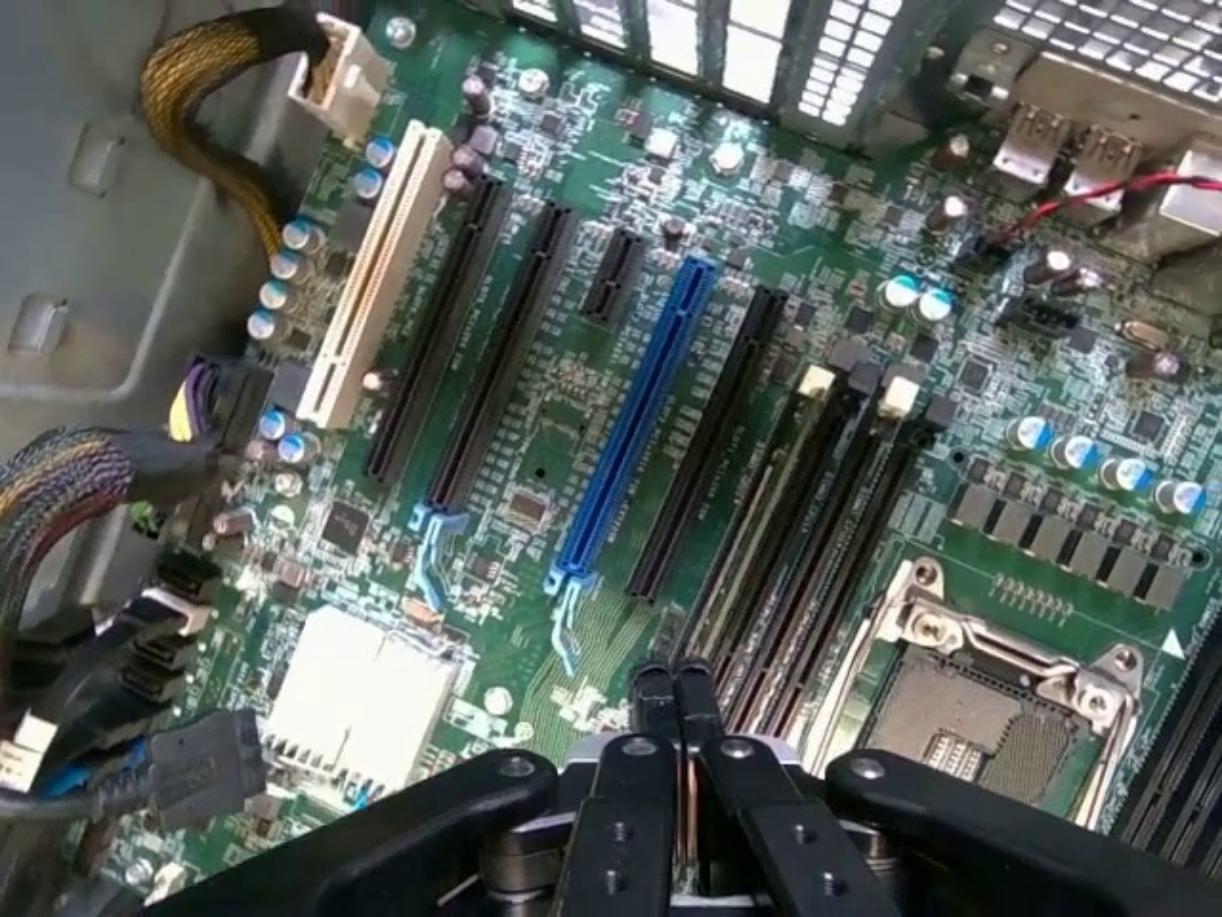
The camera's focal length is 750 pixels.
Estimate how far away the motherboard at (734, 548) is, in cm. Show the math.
Physical size ≈ 26.1 cm
Endpoints: (257, 438), (1193, 654)
Size in pixels = √((1193 − 257)² + (654 − 438)²) = 961 px
Depth = focal length × physical size / size in pixels = 750 × 26.1 / 961 = 20.4 cm
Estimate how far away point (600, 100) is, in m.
0.21
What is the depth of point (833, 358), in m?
0.20
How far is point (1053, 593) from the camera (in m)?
0.20
